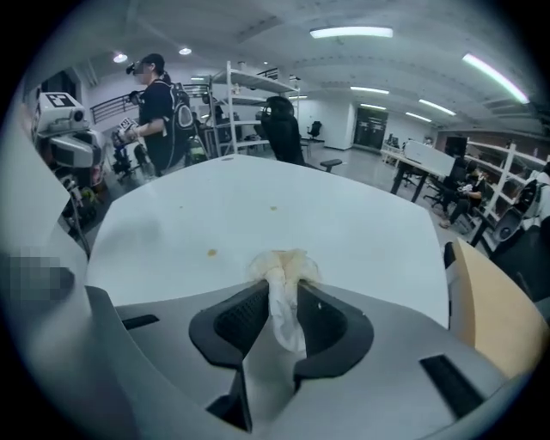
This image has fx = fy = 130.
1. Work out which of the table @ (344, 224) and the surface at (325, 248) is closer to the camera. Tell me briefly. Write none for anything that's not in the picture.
the surface at (325, 248)
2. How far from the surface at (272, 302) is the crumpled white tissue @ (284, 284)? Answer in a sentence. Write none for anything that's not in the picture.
The distance is about 1.7 cm.
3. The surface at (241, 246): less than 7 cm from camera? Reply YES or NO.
NO
